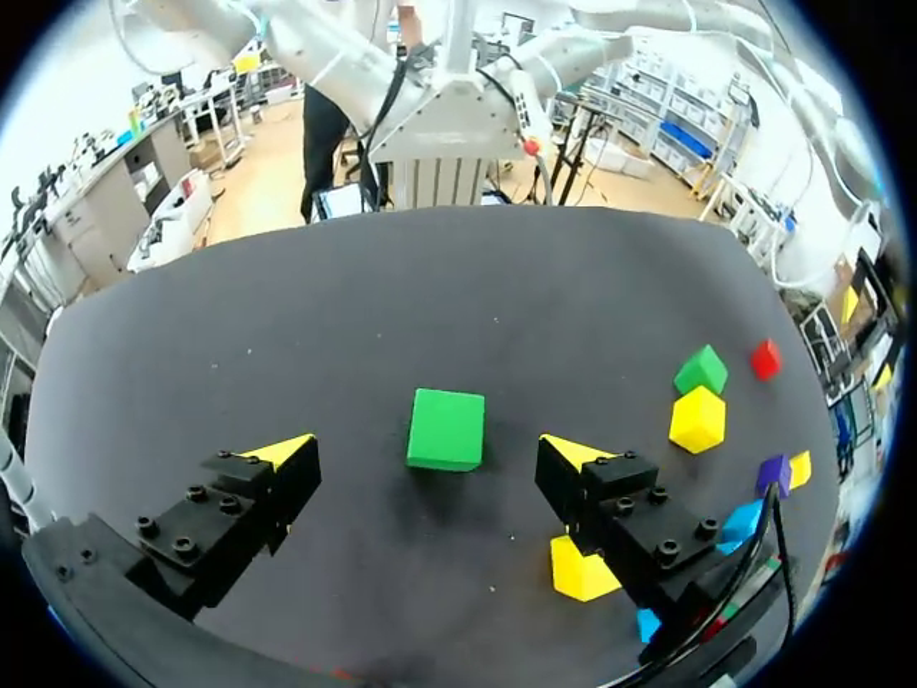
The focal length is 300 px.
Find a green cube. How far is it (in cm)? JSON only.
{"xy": [447, 422], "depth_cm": 11.9}
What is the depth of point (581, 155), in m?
1.099
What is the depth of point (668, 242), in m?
0.278
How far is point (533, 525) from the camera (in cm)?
12.2
